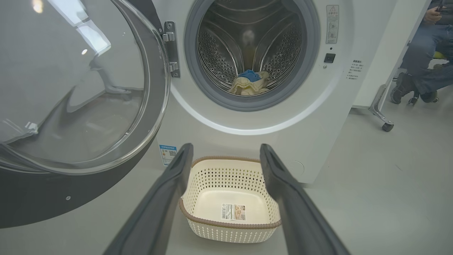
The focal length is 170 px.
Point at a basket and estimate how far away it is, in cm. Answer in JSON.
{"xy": [225, 190], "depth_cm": 61.5}
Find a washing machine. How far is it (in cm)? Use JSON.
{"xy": [120, 70], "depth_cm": 28.8}
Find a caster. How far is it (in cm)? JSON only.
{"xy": [387, 126], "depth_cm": 98.6}
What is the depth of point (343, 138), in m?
0.920
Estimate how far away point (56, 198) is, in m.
0.258
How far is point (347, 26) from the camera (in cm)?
36.1
